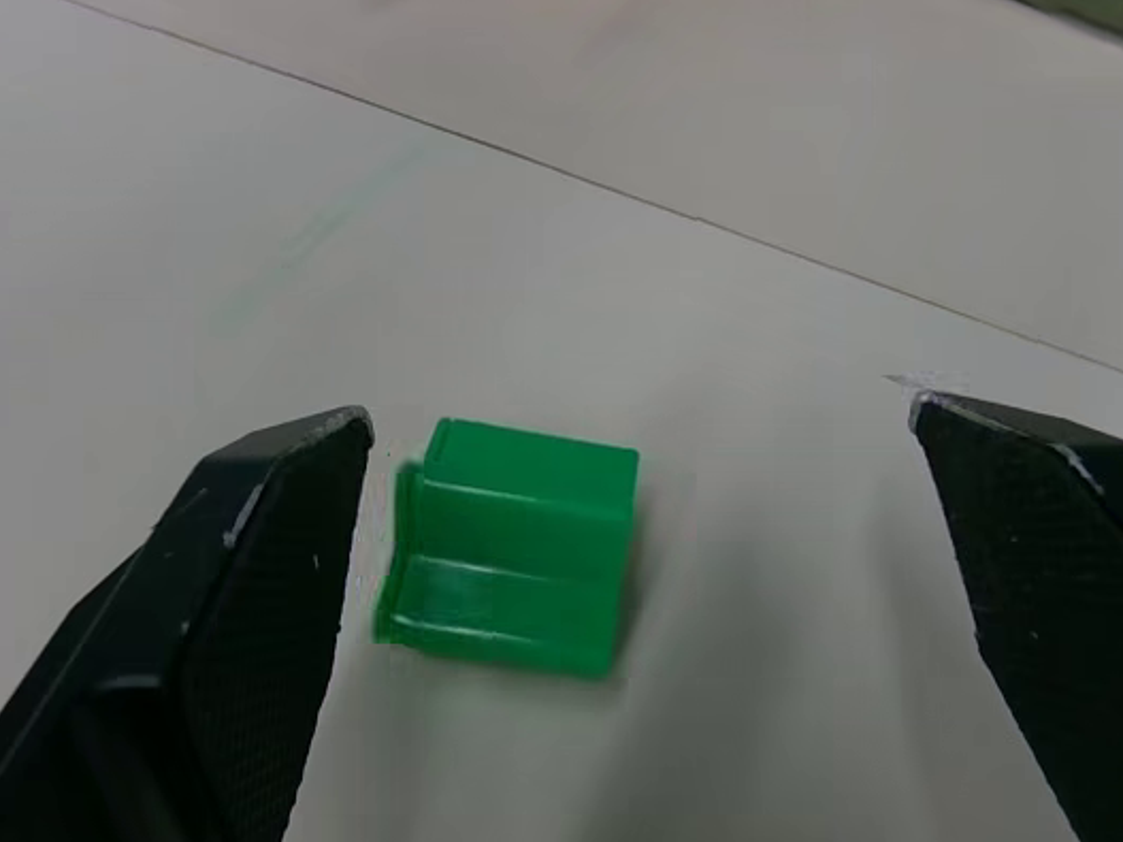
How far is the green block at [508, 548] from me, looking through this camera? The camera is 112 mm from the green block at [508, 548].
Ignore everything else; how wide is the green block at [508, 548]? Maybe 32 mm.
